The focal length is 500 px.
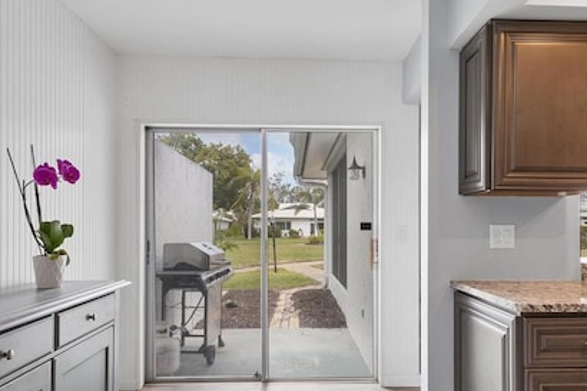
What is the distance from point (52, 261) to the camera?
2.27m

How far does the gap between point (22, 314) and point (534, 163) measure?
7.12 ft

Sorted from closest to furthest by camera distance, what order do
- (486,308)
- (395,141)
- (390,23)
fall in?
(486,308)
(390,23)
(395,141)

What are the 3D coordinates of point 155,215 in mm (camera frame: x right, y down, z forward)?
(-1084, 164, 3967)

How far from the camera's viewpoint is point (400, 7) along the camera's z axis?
297 centimetres

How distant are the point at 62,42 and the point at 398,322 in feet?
9.64

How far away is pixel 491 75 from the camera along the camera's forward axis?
2.33 metres

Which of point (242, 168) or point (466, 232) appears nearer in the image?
point (466, 232)

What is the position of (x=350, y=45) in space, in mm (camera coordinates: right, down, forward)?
(404, -1054, 3564)

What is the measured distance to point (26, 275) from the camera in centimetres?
251

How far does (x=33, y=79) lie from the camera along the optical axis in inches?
105

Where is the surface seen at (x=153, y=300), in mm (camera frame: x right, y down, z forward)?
(-1096, 828, 3922)

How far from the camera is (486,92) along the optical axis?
7.65ft

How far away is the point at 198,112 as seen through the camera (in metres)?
3.85

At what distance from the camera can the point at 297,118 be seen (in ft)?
12.6

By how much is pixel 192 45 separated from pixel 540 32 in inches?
90.7

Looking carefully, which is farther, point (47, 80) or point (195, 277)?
point (195, 277)

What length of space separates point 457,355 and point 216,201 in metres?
2.22

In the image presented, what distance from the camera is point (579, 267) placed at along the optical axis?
260 cm

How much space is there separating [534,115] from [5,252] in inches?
99.8

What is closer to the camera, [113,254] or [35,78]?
[35,78]

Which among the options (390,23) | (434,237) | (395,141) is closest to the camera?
(434,237)

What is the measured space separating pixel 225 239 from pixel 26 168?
65.6 inches
